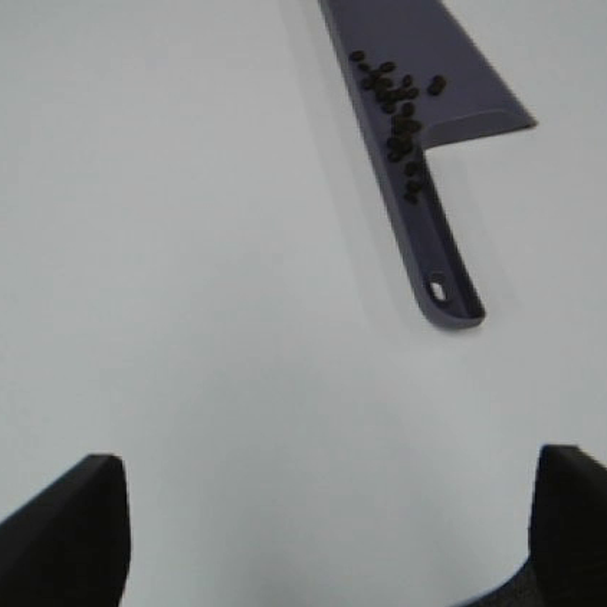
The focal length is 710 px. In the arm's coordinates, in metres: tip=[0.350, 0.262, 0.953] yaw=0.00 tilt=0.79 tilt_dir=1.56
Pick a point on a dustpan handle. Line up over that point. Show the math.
Dustpan handle: at (445, 265)
Where the gripper would land: (311, 588)
Offset right in the image: about 0.073 m
Offset up in the image: about 0.170 m
Image right, in the arm's axes = (cos(yaw), sin(yaw)) = (cos(0.00), sin(0.00)) = (1.000, 0.000)
Image up, in the arm's axes = (-sin(yaw), cos(yaw)) = (0.000, 1.000)
Move = offset right * image right + offset up * image up = 0.073 * (1.000, 0.000) + 0.170 * (0.000, 1.000) = (0.073, 0.170) m
Target = tip + move = (0.350, 0.262) + (0.073, 0.170) = (0.423, 0.432) m
Length of the move = sqrt(0.073^2 + 0.170^2) = 0.185 m
Lined up before the move (within 0.02 m)? 0.185 >= 0.02, so no
